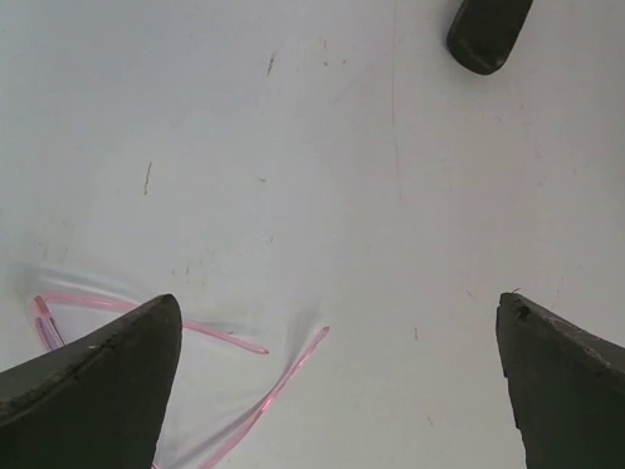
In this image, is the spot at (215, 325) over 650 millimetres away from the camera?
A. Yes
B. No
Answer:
B. No
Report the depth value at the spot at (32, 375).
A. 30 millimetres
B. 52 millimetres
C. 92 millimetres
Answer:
C. 92 millimetres
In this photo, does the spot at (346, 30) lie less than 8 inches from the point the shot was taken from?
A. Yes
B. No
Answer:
B. No
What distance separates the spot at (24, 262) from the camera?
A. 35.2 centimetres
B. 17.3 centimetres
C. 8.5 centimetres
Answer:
A. 35.2 centimetres
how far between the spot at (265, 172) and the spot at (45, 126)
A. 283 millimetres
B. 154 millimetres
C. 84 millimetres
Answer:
B. 154 millimetres
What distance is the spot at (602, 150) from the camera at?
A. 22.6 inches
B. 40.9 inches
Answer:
A. 22.6 inches
